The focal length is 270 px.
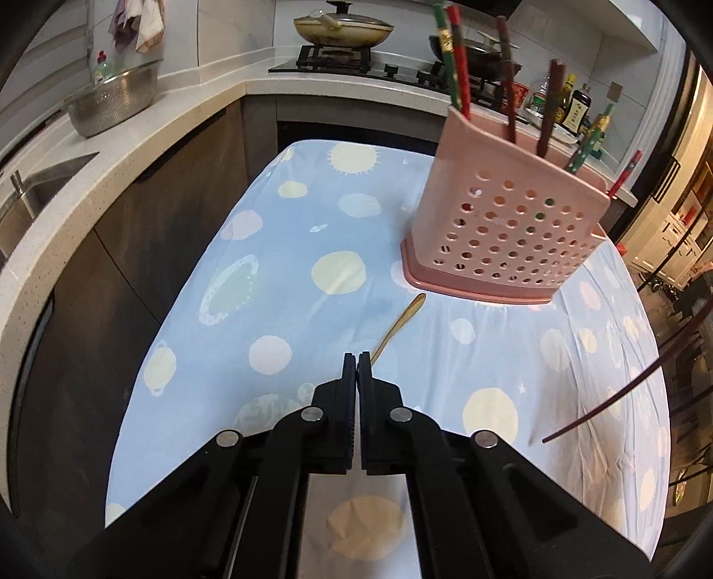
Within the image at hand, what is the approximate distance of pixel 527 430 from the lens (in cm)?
17.0

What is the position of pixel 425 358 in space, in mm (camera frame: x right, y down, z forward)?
(52, 53, 199)

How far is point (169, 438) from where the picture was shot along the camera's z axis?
133mm

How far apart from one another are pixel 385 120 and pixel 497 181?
55.2 centimetres

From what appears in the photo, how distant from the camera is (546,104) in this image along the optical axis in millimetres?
102

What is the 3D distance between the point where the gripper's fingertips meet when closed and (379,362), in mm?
67

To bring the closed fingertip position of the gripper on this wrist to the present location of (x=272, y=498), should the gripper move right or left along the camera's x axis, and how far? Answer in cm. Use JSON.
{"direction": "left", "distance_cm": 1.9}

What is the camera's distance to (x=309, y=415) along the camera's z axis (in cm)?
7.7

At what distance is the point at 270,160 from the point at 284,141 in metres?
0.076

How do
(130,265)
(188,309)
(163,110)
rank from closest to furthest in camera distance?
(188,309) → (130,265) → (163,110)

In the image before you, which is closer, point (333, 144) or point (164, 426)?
point (164, 426)

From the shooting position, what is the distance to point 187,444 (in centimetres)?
13.5

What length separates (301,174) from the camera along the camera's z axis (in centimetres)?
31.7

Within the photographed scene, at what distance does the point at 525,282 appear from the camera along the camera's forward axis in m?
0.226

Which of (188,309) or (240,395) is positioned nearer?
(240,395)

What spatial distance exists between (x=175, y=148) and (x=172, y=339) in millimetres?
362

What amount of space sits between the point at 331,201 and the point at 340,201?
0.41 inches

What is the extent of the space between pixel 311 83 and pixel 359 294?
0.564 meters

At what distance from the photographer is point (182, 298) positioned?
19.9cm

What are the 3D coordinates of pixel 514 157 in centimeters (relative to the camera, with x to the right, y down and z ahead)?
(9.4, -7.9, 13.2)

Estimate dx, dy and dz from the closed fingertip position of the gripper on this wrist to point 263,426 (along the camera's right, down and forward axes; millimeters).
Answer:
(-60, 54, 23)

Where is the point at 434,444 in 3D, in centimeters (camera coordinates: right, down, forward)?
(2.1, 4.2, 6.4)

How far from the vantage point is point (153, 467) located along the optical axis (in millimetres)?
117

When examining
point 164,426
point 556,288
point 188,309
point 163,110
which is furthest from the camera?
point 163,110

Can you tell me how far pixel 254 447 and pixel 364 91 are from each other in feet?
2.202

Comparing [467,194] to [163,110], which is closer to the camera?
[467,194]

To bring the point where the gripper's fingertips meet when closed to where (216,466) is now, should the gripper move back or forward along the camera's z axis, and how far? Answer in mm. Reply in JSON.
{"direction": "back", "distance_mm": 77}
